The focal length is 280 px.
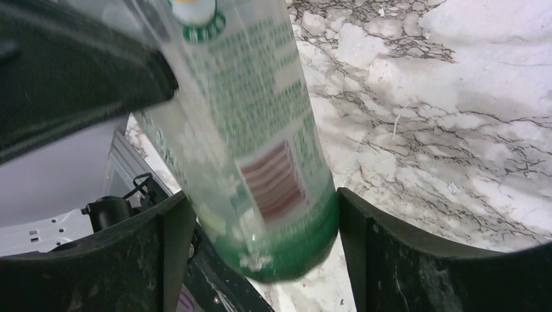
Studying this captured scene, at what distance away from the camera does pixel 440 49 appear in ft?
0.862

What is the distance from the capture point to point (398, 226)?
91 millimetres

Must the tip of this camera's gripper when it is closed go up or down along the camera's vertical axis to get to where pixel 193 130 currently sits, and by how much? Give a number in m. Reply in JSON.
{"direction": "up", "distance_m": 0.026}

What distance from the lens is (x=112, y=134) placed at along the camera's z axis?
2.283ft

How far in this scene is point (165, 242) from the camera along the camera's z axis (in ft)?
0.339

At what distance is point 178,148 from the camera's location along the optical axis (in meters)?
0.086

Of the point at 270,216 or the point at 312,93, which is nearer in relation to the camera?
the point at 270,216

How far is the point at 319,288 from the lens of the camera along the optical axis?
1.155 ft

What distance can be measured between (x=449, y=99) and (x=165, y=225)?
267 mm

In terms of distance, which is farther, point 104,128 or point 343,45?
point 104,128

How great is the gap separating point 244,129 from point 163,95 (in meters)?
0.024

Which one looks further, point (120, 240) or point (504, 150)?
point (504, 150)

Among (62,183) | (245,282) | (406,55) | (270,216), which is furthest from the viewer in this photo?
(62,183)

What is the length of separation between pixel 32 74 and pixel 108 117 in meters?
0.020

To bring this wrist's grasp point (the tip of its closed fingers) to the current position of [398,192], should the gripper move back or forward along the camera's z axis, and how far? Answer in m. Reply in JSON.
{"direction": "forward", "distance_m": 0.142}

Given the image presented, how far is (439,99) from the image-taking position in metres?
0.265

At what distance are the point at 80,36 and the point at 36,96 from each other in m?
0.026

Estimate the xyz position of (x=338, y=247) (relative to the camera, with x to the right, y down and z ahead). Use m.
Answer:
(0.072, 0.106, 0.334)

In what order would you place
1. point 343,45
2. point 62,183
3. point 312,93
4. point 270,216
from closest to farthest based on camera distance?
point 270,216, point 343,45, point 312,93, point 62,183

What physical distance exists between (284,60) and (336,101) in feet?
0.840

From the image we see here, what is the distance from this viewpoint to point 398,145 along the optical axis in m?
0.290

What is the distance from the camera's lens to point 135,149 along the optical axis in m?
0.632

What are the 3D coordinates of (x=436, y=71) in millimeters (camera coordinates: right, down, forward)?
(150, -82, 265)

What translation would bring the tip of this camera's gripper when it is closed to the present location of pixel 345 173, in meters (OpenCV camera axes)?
(0.085, -0.001, 0.177)

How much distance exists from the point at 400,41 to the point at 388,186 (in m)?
0.149

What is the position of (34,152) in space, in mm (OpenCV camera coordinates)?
(-515, -12, 590)

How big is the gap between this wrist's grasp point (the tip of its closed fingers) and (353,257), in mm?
56
